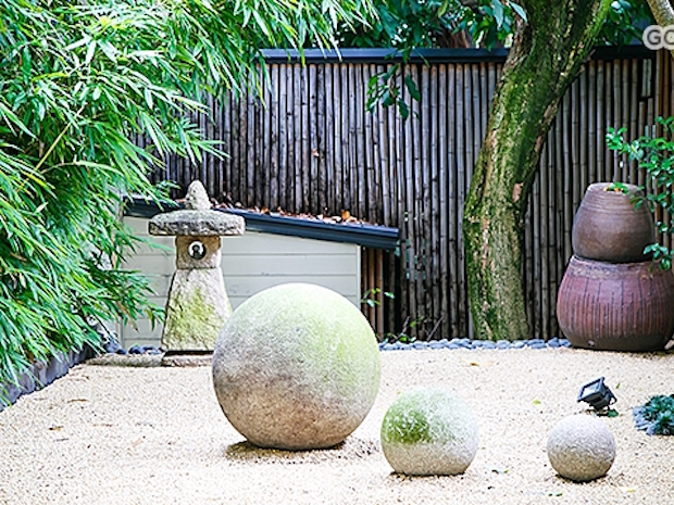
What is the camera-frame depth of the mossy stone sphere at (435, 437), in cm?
636.5
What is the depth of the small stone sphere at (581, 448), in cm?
621.5
